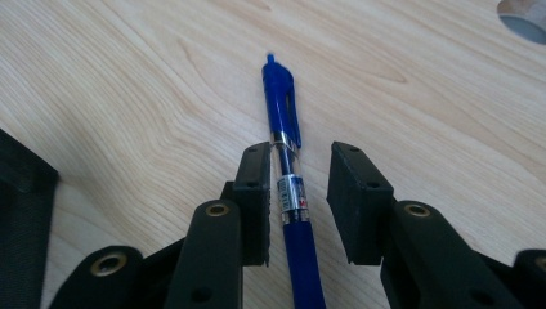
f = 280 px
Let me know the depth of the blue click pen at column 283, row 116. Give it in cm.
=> Approximately 13.5 cm.
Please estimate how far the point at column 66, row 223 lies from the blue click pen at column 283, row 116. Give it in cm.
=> Approximately 10.8 cm.
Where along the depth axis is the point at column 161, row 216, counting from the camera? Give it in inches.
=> Approximately 4.8 in.
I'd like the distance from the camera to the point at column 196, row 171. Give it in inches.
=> Approximately 5.2 in.
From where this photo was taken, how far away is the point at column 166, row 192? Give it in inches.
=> Approximately 5.0 in.
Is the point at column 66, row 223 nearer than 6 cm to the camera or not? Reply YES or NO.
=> NO.
